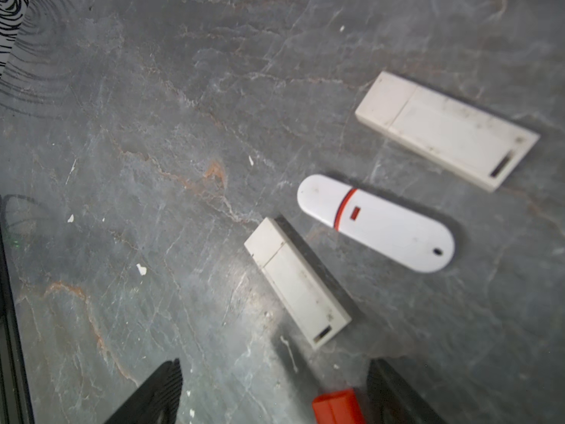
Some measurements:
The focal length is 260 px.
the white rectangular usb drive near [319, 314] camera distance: 10.2cm.
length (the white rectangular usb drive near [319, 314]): 5.5cm.
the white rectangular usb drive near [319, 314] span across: 1.9cm.
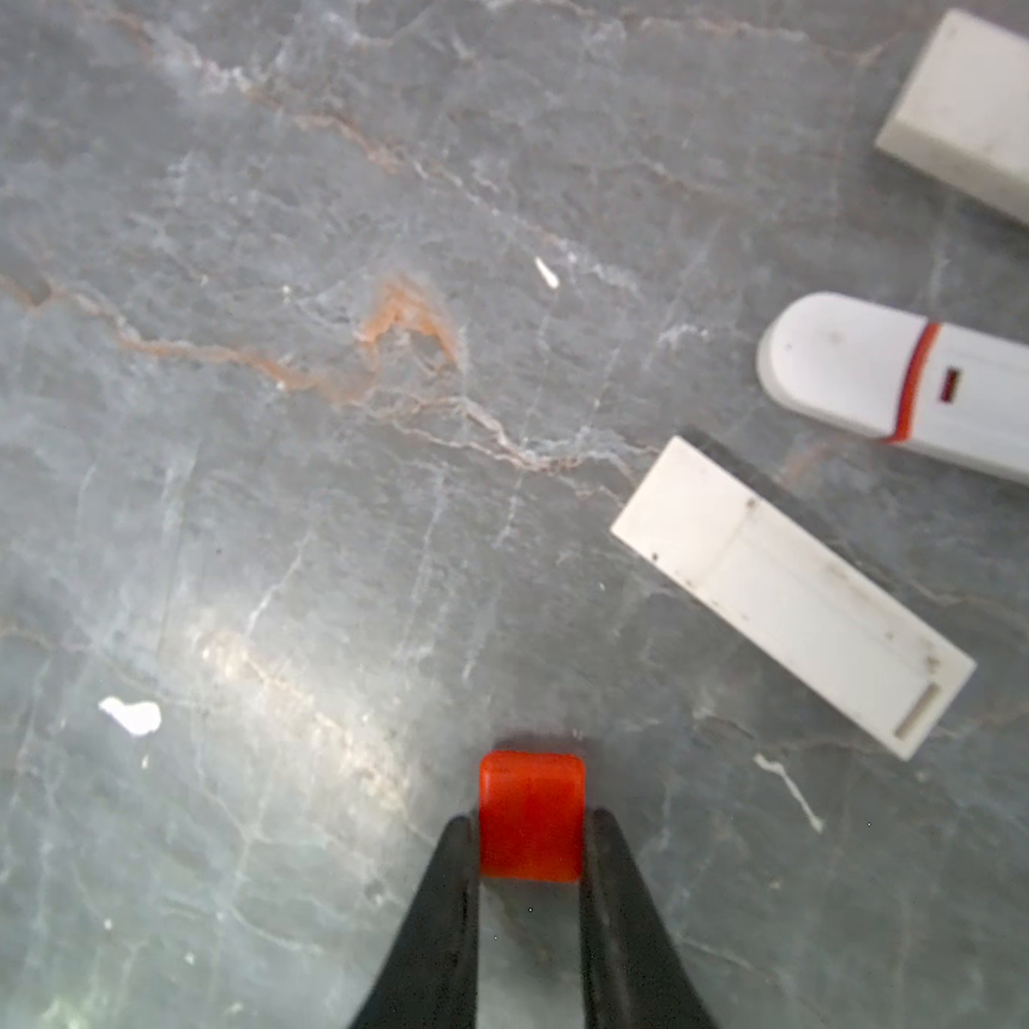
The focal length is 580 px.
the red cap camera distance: 9.2cm.
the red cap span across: 1.7cm.
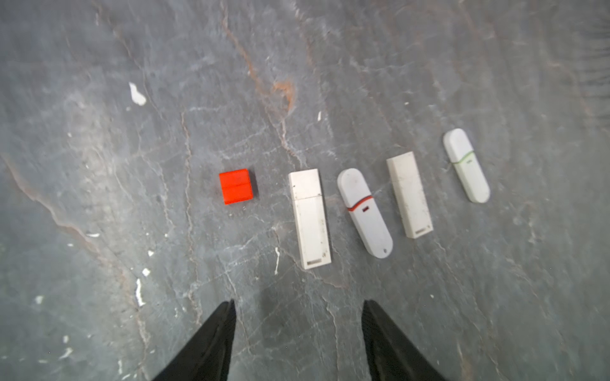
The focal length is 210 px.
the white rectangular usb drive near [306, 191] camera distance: 13.1cm.
